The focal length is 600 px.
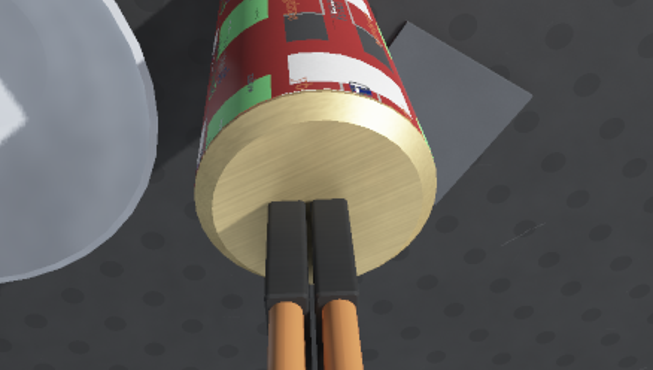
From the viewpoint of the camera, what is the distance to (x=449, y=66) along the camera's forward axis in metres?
0.26

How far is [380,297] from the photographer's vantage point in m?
0.35

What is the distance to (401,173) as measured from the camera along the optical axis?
12.6 cm

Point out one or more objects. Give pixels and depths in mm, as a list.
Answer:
- can (306, 106): 116 mm
- tile (452, 100): 270 mm

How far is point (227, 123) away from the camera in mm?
120
